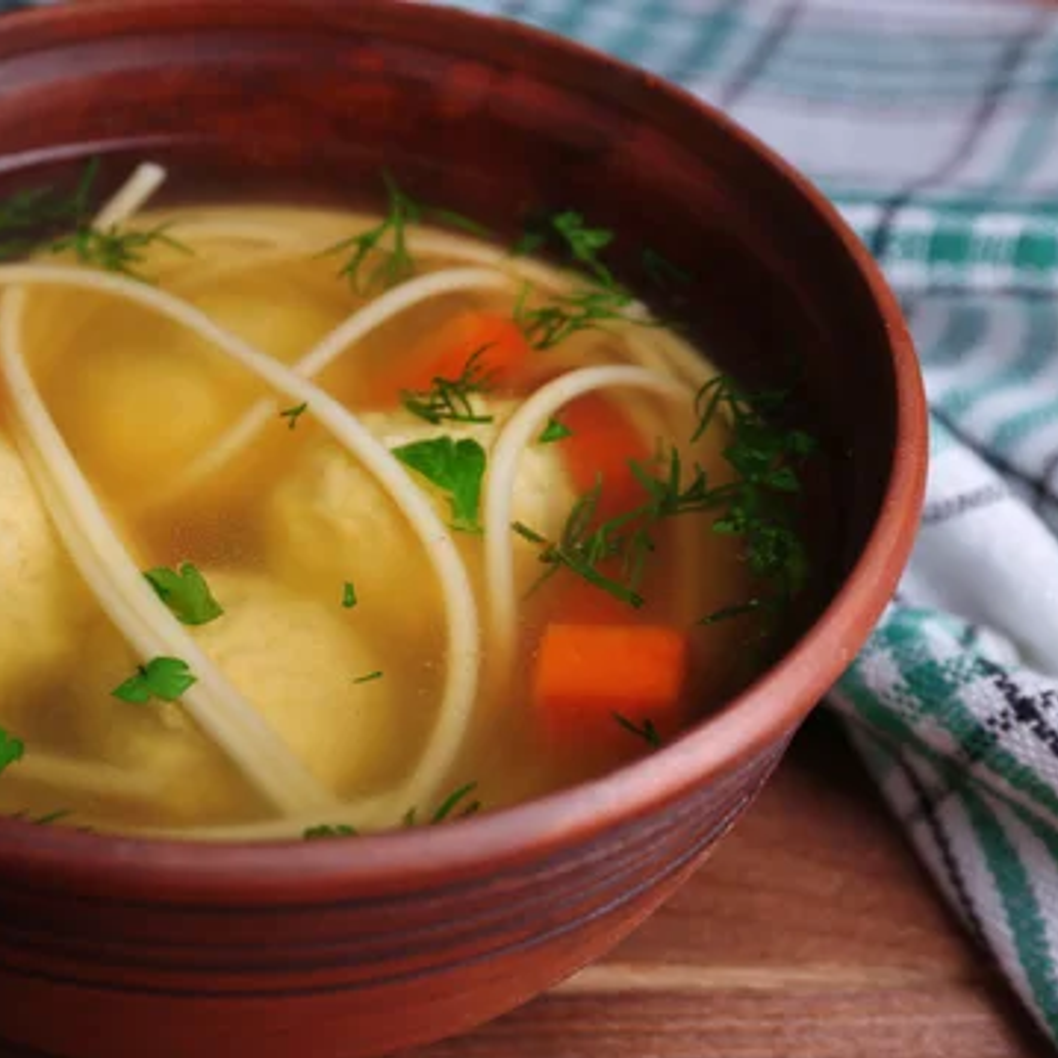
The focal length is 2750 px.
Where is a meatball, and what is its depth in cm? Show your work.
Pixel: (269, 676)
Endpoints: (78, 714), (393, 682)
Size in the image = √((393 - 78)² + (714 - 682)²) = 317 px
Actual size ≈ 3.5 cm
Depth = focal length · actual size / size in the image = 2750 · 3.5 / 317 = 30.4 cm
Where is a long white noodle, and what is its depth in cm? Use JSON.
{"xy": [334, 425], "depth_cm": 32.6}
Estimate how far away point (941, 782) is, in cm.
35.3
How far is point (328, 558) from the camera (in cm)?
31.8
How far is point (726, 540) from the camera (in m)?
0.323
